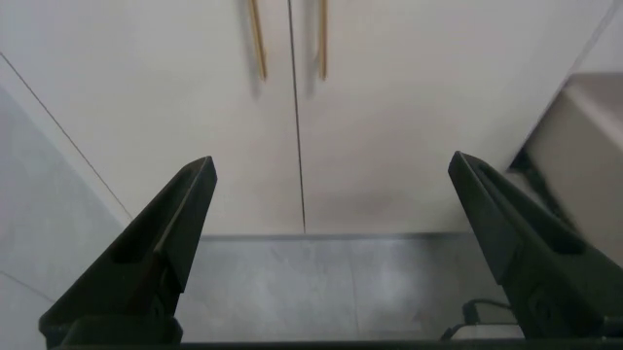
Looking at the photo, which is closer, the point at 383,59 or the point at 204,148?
the point at 383,59

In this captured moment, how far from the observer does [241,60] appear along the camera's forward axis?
411 mm

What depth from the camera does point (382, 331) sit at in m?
0.711

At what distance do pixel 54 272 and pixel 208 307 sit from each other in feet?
1.043

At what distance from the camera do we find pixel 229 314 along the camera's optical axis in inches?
29.05

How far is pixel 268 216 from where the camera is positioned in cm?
68.6

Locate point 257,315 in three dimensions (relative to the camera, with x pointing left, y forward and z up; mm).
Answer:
(121, 736, -319)

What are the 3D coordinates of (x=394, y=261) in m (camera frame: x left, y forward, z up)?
(-0.219, 0.820, -0.214)

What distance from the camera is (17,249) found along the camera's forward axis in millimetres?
487

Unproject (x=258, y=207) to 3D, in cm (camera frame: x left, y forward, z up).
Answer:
(10.6, 66.0, -6.0)

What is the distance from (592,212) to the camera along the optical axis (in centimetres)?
43.4

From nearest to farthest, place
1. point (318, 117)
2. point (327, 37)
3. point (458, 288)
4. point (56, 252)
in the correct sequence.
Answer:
point (327, 37)
point (318, 117)
point (56, 252)
point (458, 288)

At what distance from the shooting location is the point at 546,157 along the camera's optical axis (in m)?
0.521

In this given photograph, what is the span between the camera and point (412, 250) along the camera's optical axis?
2.747 feet

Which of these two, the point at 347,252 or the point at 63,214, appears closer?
the point at 63,214

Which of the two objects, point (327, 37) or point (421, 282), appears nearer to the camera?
point (327, 37)

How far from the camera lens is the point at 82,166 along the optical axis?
56.6cm

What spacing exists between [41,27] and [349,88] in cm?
38.8

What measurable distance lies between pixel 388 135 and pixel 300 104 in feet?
0.504

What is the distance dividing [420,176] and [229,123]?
0.354 m

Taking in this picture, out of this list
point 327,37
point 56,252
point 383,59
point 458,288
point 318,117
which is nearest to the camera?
point 327,37

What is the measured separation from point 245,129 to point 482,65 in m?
0.347

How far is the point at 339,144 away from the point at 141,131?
1.037 ft
